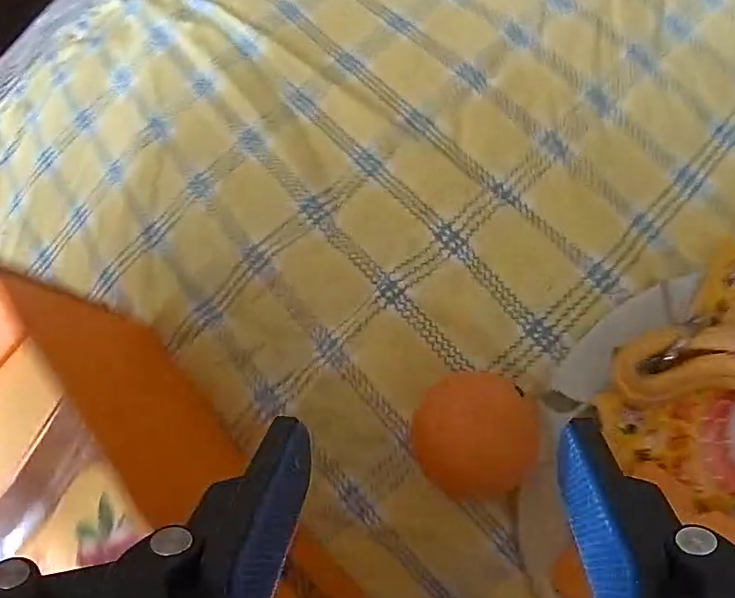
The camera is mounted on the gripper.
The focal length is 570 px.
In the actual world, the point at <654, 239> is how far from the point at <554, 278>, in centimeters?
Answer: 3.6
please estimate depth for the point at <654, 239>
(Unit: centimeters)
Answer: 16.7
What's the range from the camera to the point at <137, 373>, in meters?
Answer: 0.182
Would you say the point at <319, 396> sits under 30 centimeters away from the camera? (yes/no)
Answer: Yes
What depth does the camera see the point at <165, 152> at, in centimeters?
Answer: 23.1
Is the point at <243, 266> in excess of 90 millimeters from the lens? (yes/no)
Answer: Yes
